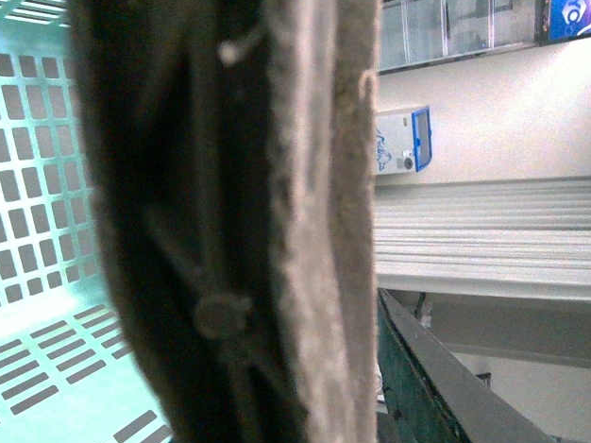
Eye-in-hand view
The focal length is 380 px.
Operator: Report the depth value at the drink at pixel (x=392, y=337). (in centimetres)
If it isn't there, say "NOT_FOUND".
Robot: NOT_FOUND
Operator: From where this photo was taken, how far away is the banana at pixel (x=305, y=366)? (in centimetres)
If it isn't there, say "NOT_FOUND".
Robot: NOT_FOUND
